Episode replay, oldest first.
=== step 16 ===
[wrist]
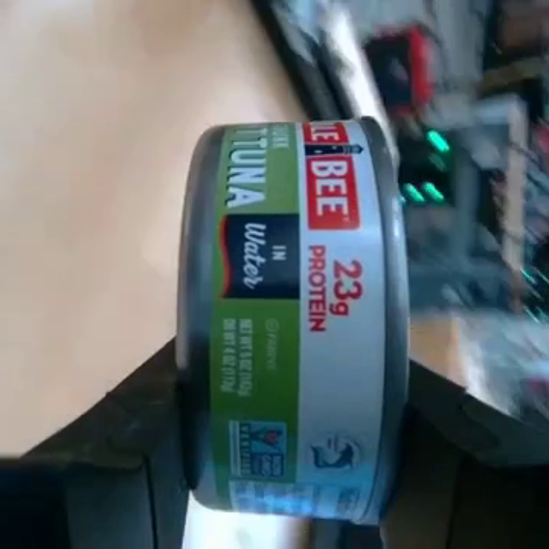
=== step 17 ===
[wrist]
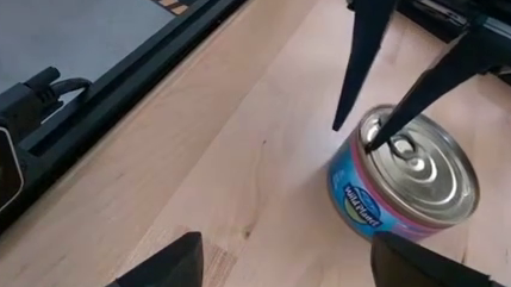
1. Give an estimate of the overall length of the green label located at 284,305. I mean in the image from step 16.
About 6.3 cm
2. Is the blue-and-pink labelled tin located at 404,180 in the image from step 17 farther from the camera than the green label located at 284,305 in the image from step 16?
Yes
